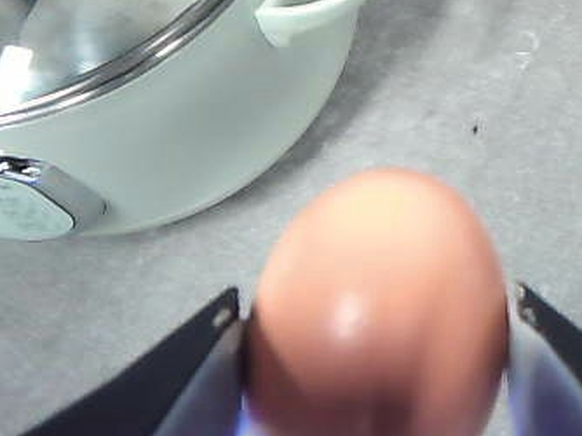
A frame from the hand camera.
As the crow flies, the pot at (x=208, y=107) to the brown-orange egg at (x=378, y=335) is 21.2 centimeters.
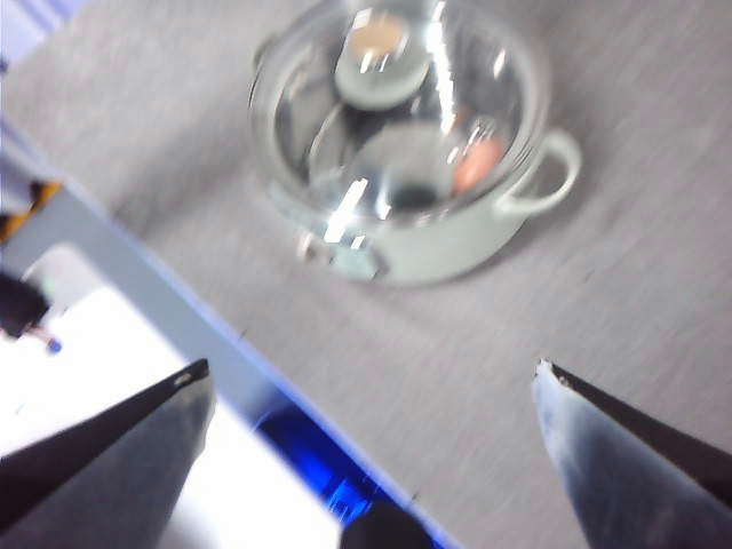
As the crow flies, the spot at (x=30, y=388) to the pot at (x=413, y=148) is 48.1 centimeters.
